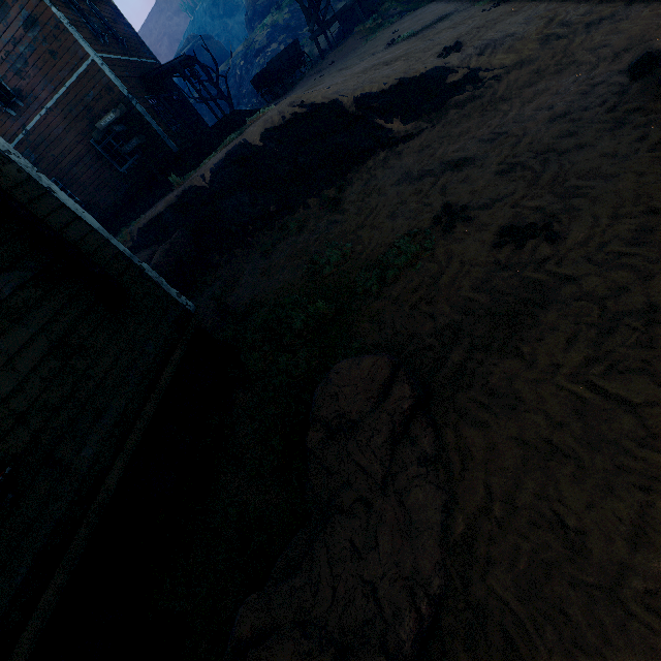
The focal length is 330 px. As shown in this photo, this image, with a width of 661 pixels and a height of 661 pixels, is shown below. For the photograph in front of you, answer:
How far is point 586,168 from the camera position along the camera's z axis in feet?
13.6

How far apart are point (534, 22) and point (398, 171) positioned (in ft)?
15.4

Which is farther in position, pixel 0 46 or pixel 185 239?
pixel 0 46

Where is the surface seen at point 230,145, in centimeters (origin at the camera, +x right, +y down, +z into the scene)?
(-331, -615, 1097)

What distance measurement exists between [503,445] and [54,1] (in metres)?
19.7

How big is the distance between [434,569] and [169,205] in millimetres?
12794

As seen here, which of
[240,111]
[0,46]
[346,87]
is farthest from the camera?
[240,111]

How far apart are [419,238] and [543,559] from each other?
13.7ft

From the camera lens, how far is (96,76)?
1315 centimetres

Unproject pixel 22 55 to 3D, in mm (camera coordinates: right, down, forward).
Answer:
(-11718, -10462, 12562)

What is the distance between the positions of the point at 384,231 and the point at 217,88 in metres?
22.2

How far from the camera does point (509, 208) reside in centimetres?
447

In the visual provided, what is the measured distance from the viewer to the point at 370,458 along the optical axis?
2971mm

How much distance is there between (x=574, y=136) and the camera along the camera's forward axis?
186 inches

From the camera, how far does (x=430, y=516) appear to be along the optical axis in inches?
99.9

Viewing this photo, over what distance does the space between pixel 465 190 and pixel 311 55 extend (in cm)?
2726

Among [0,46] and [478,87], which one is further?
[0,46]

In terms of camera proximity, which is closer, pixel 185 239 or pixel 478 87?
pixel 478 87

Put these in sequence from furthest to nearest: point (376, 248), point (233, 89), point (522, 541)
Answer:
point (233, 89) > point (376, 248) > point (522, 541)

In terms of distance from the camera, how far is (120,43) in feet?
50.2

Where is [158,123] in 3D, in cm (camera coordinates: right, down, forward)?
(-762, -917, 1464)

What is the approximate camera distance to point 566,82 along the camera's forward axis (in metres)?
5.88

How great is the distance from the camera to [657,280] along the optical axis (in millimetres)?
2768
